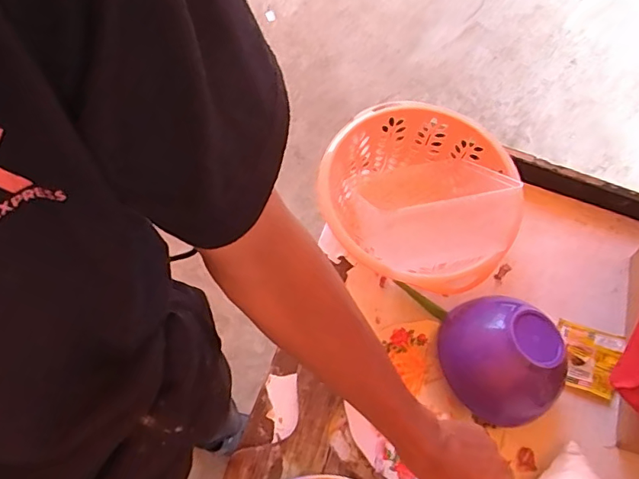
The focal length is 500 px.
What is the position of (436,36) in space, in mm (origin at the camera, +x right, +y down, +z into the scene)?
(411, -714, 1769)

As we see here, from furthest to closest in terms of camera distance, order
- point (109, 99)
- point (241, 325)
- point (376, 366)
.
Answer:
1. point (241, 325)
2. point (376, 366)
3. point (109, 99)

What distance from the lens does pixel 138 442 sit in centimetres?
35.8

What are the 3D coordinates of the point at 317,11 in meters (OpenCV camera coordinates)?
(-0.006, -0.775, 1.708)

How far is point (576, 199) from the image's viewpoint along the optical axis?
2.369ft

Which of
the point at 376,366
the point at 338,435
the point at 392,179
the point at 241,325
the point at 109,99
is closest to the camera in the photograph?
the point at 109,99

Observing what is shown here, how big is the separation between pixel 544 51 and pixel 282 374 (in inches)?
61.49

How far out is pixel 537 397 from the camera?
0.542 metres

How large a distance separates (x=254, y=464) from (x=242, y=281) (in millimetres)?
324

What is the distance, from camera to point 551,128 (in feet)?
5.351

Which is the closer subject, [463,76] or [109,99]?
[109,99]

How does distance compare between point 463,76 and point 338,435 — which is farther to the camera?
point 463,76

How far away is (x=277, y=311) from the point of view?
34.9 centimetres

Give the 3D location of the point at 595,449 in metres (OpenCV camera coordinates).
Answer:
(0.322, 0.245, 0.586)

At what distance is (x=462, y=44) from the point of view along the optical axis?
176.2 cm

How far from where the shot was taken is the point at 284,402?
59.2 cm

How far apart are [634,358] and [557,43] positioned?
153.2 centimetres

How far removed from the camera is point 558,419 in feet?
1.981

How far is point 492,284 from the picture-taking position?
26.11 inches

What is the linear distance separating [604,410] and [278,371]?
15.40 inches

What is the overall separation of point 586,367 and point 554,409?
68 mm

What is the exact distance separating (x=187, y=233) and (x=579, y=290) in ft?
1.922

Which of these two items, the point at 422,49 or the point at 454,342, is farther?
the point at 422,49
